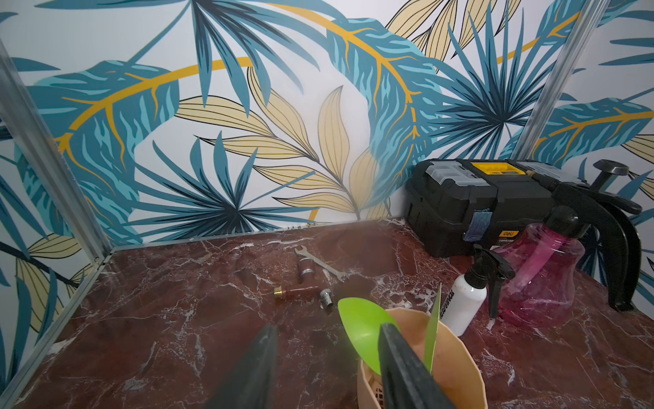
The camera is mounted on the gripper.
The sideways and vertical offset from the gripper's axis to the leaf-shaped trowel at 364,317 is 47 mm right and 157 mm down.
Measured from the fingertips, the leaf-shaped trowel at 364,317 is 210 mm away.
